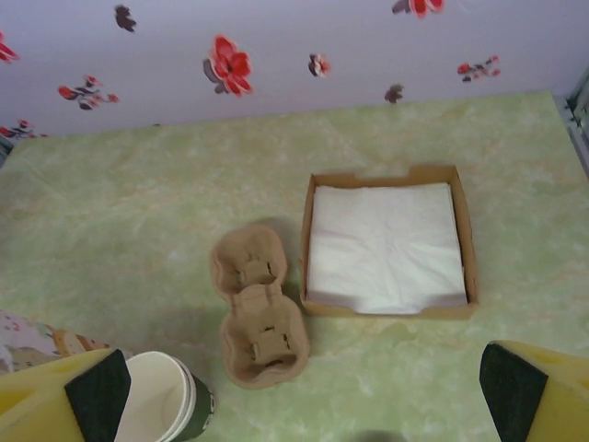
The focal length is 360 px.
Find a napkin tray. Give the pixel, then the depth in mm. (Use N/A if it's out of view.)
(471, 267), 435 millimetres
What's the distance from my viewpoint to point (98, 394)? A rough figure will do.
82 millimetres
As seen in the photo, which lies farther from the camera: point (236, 347) or point (526, 387)?
point (236, 347)
Check whether the camera can see a lidless cup. Write 1 for yes and 0 for no.
1
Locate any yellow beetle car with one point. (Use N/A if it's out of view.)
N/A
